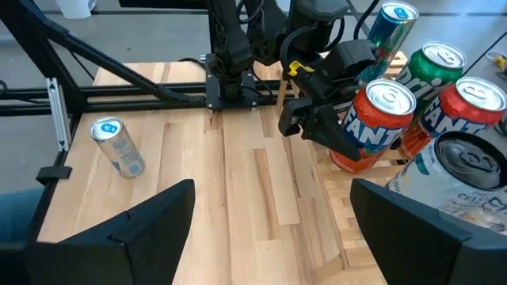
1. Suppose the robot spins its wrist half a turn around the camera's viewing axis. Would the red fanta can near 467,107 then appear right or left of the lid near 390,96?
left
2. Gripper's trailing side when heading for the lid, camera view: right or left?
left
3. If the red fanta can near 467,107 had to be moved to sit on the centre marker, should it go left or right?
left
